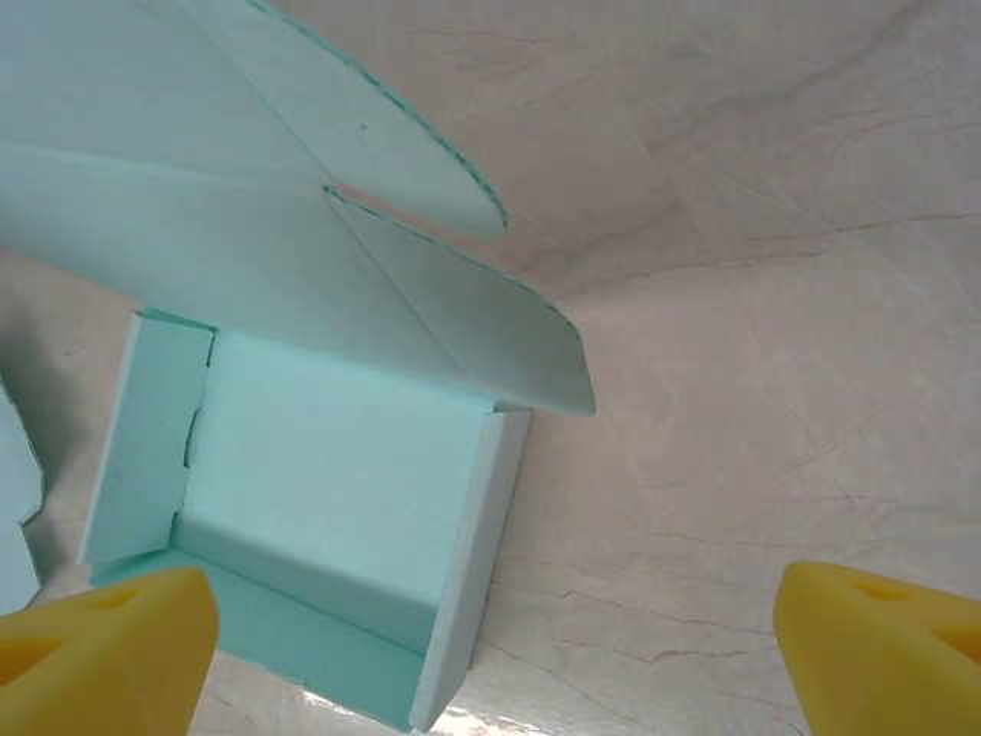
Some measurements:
### How far forward, along the gripper's axis, is the tray @ (330, 474) from the tips of the jaws?
Options: 130mm | 280mm
130mm

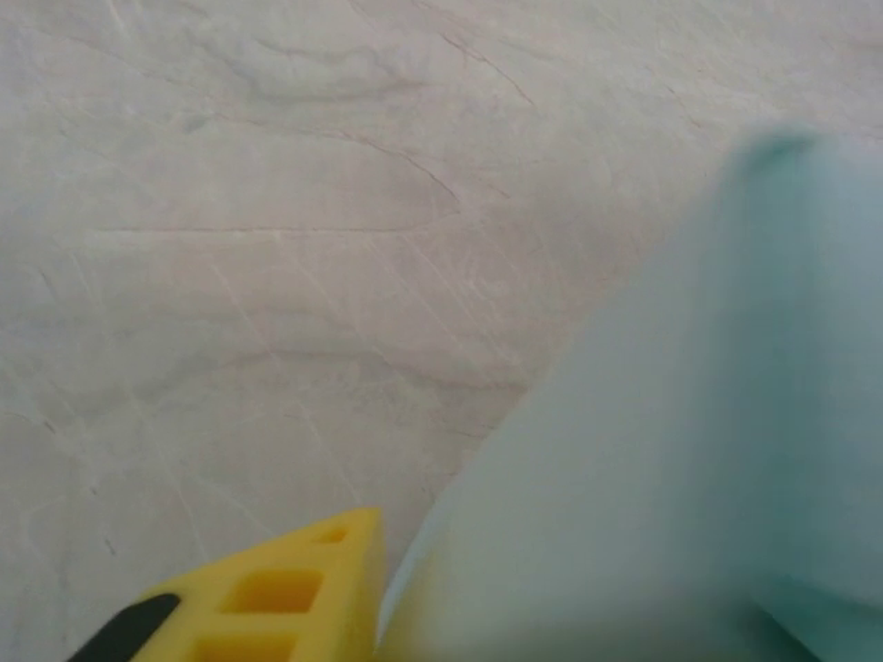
### How far forward, along the gripper's axis, is the blurred teal paper @ (662, 455) from the tips of the jaws?
Options: 202mm | 99mm | 412mm | 49mm
49mm

